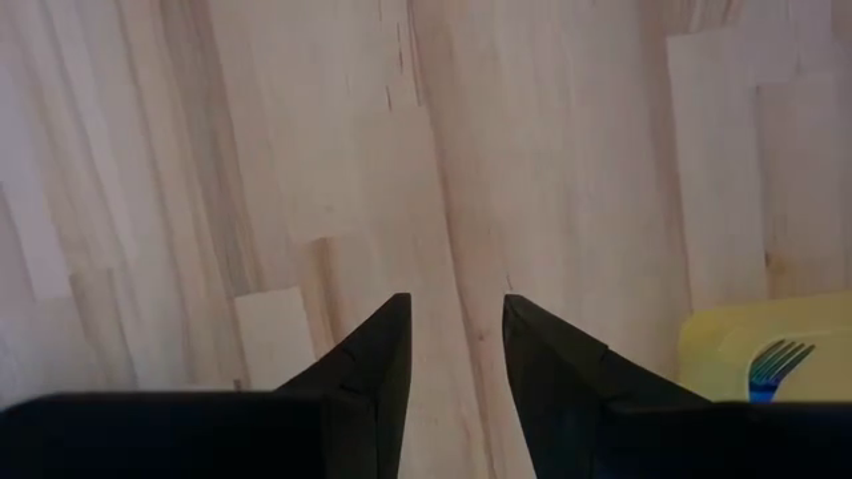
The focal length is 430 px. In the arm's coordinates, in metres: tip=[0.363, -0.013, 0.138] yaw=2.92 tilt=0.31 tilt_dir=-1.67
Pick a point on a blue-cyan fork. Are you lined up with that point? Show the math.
Blue-cyan fork: pixel (782, 357)
Going straight down, the gripper lands at: (457, 265)
Gap right in the picture ≈ 0.196 m
Gap up in the picture ≈ -0.057 m
Picture right, in the arm's axes = (cos(yaw), sin(yaw)) = (cos(2.92), sin(2.92)) = (-0.976, 0.220)
Picture up, in the arm's axes = (-sin(yaw), cos(yaw)) = (-0.220, -0.976)
Move = gap right · picture right + gap up · picture up = 0.196 · (-0.976, 0.220) + (-0.057) · (-0.220, -0.976) = (-0.179, 0.099) m
Goal = tip + move = (0.363, -0.013) + (-0.179, 0.099) = (0.184, 0.086) m
Length of the move = √((-0.179)² + 0.099²) = 0.205 m
Lined up (within 0.02 m)? 0.205 ≥ 0.02, so no
